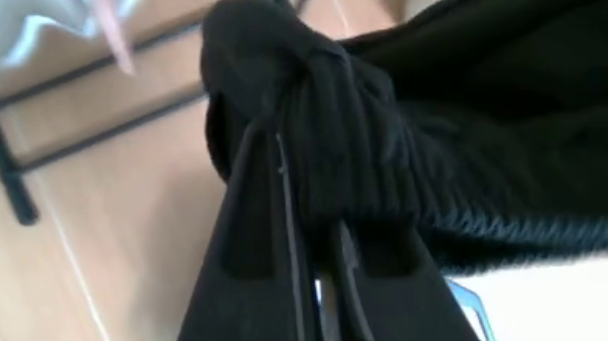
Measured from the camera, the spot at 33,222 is 112 cm away.
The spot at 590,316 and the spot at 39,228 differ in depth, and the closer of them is the spot at 39,228.
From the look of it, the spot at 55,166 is 115 cm from the camera.
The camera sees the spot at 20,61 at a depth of 114 cm.
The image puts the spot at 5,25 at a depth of 104 cm.
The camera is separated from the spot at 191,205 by 120 cm.
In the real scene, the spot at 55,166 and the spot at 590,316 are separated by 140 cm, point to point.
